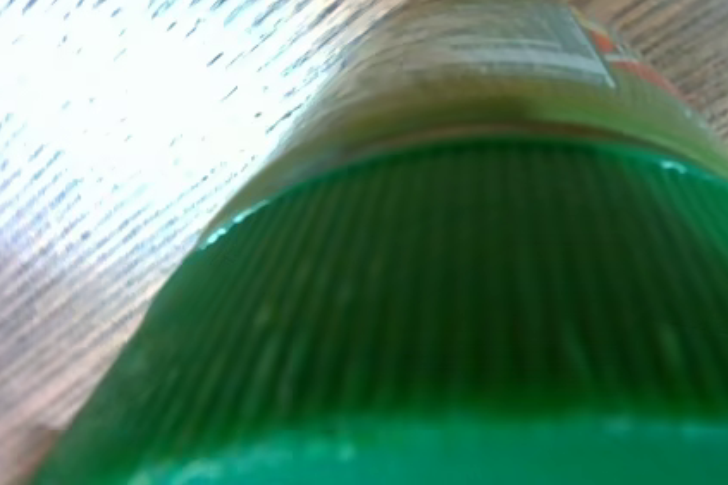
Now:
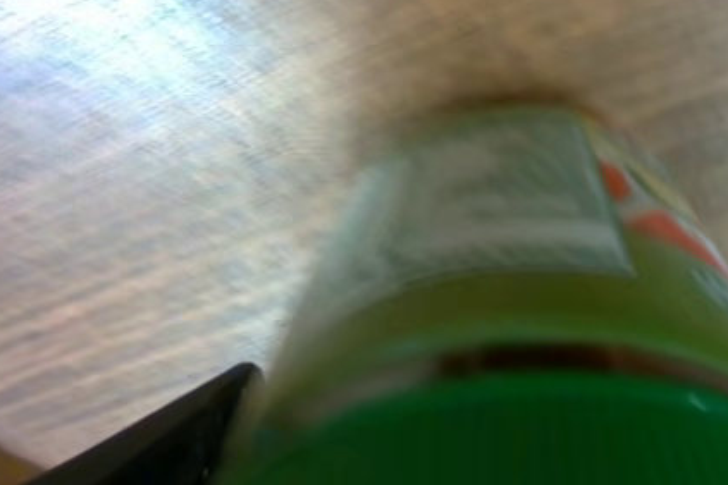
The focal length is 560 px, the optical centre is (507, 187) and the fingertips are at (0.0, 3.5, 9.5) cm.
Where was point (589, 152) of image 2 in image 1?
[573, 20]
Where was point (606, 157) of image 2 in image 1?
[590, 27]
